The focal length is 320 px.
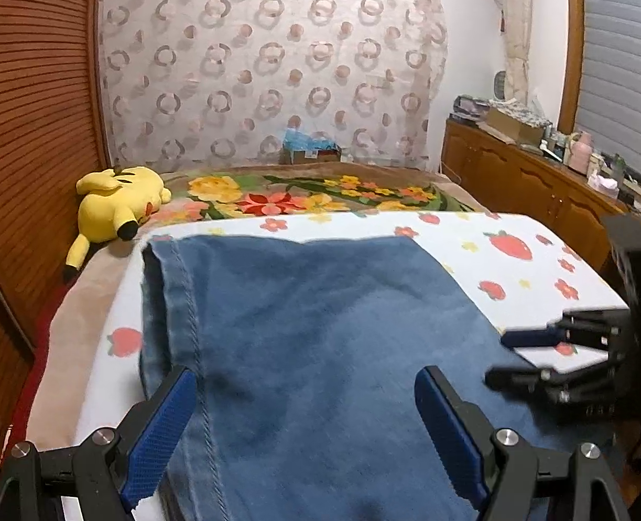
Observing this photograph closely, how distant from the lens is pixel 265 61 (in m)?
1.617

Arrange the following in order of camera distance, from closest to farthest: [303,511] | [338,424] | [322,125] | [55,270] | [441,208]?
[303,511] < [338,424] < [55,270] < [441,208] < [322,125]

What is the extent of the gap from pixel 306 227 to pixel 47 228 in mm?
670

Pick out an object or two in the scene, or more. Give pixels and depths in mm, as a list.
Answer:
- yellow plush toy (119, 197): 725 mm
- floral blanket (313, 197): 1110 mm

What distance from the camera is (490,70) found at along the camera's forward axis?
1823 millimetres

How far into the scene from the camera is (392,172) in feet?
4.712

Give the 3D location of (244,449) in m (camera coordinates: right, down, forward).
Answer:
(-0.037, 0.092, 0.137)

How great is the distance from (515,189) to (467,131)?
54.6 centimetres

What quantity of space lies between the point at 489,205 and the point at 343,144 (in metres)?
0.975

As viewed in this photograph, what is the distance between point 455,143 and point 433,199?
102.8 cm

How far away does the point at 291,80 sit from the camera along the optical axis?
1.719 m

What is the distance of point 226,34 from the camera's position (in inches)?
57.82

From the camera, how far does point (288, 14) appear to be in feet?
4.880

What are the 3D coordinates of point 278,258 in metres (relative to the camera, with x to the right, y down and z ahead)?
(-0.027, -0.002, 0.206)

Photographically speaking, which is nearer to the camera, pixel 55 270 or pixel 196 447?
pixel 196 447

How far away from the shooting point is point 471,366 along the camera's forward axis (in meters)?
0.191

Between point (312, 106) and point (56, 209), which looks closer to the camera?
point (56, 209)

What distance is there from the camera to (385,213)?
44.1 cm
